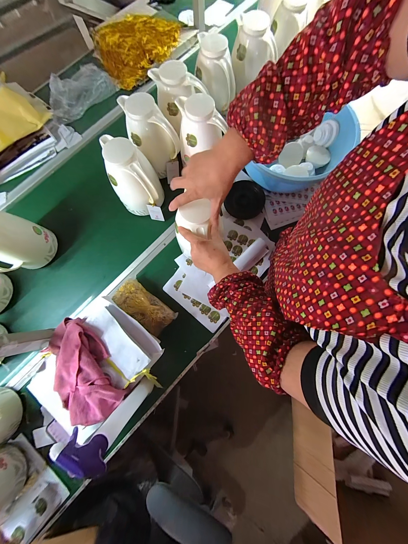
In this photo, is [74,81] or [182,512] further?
[74,81]

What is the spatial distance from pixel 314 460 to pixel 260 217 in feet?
3.28

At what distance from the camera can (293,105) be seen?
26.5cm

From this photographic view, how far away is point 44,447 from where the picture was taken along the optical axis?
514 mm

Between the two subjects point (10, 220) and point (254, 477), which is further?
point (254, 477)

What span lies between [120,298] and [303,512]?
1.05 meters

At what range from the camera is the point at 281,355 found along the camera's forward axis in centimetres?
27.1

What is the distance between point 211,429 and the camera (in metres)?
0.89

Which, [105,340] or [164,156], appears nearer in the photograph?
[105,340]

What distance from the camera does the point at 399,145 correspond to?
0.20 m

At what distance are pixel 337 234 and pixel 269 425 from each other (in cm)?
115.1

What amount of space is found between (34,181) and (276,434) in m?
1.58

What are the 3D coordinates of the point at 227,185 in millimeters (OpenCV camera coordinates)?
(44, -159, 344)

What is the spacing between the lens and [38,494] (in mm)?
457

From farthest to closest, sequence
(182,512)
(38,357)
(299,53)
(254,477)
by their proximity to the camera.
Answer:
(254,477), (38,357), (182,512), (299,53)

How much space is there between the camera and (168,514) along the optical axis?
423mm

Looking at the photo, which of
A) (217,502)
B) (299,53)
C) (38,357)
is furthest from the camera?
(38,357)

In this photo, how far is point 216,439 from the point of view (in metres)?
0.84

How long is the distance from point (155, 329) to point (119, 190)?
1.365ft

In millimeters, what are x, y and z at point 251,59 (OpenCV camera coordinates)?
(156, -697, 616)

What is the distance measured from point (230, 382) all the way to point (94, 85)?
1.62 metres

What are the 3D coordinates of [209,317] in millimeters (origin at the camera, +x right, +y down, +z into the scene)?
(16, 141, 580)

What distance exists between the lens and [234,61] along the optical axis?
639mm
